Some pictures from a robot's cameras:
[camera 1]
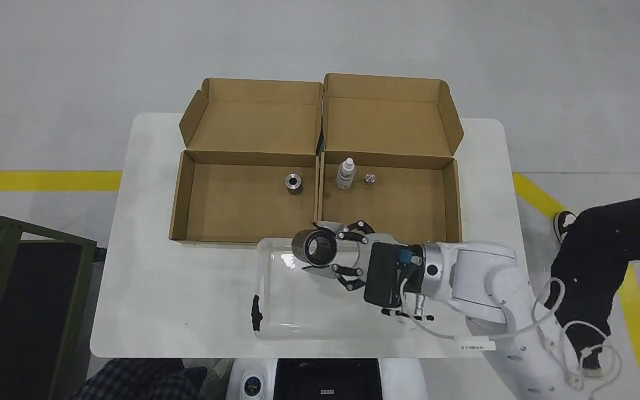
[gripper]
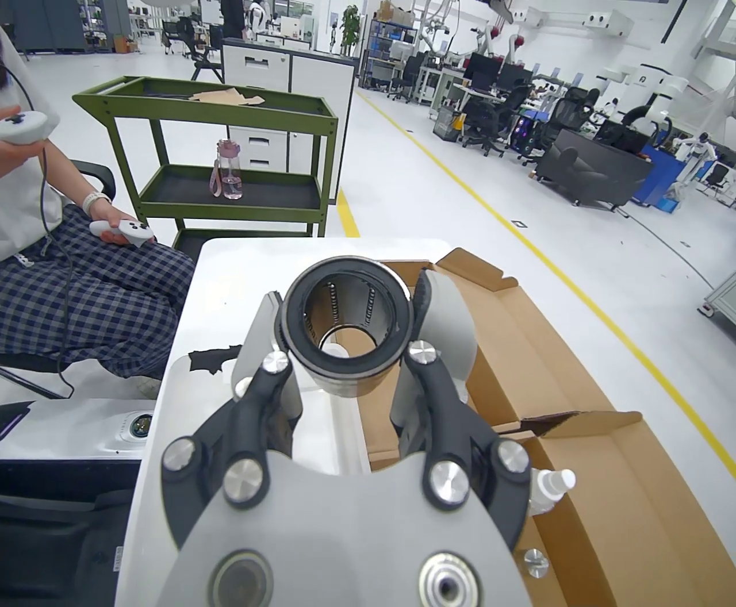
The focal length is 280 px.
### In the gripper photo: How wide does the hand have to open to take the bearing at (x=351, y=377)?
Maybe 51 millimeters.

